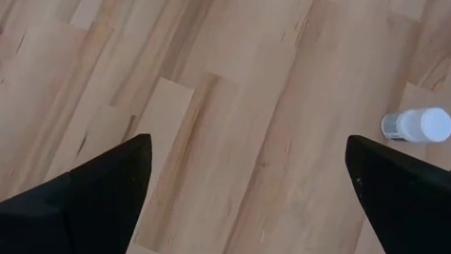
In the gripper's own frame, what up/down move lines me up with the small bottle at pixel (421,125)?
70 mm down
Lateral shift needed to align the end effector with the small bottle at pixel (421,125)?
179 mm to the right
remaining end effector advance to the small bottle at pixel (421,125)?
175 mm
